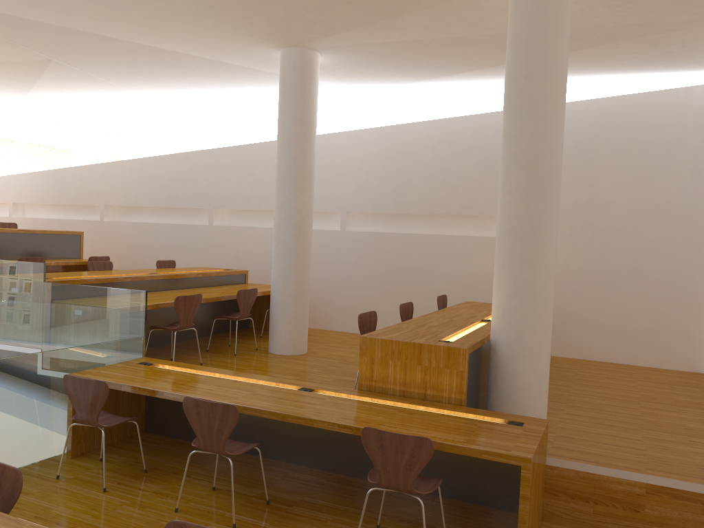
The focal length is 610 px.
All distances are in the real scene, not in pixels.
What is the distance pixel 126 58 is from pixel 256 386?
17.0 ft

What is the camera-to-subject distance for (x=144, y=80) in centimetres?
837

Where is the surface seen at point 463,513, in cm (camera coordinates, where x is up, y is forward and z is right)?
(-153, 374, 69)

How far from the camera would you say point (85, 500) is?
145 inches

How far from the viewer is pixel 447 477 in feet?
13.0

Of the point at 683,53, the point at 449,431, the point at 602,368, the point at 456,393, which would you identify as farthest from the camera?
the point at 602,368

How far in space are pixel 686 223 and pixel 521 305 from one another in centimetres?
354

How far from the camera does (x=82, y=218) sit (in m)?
10.6

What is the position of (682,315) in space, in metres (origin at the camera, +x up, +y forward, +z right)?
(-0.56, 6.67, 3.62)

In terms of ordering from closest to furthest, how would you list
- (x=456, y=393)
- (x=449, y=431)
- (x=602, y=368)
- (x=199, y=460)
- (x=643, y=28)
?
1. (x=449, y=431)
2. (x=456, y=393)
3. (x=199, y=460)
4. (x=643, y=28)
5. (x=602, y=368)

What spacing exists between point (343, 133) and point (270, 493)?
5456 millimetres

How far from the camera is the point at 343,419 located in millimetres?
3536

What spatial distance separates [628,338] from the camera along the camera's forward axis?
6.90 metres

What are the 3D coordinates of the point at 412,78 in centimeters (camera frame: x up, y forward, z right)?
(222, 730, 72)

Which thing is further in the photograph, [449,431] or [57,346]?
[57,346]

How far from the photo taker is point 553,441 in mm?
4052

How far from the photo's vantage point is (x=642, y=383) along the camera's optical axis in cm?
593

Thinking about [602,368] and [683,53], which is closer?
[683,53]

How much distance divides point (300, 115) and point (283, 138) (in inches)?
12.0

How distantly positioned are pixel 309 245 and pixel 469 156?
2.43 meters

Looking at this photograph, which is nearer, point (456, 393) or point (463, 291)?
point (456, 393)

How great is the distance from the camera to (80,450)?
440cm

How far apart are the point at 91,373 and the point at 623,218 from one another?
5.69 m
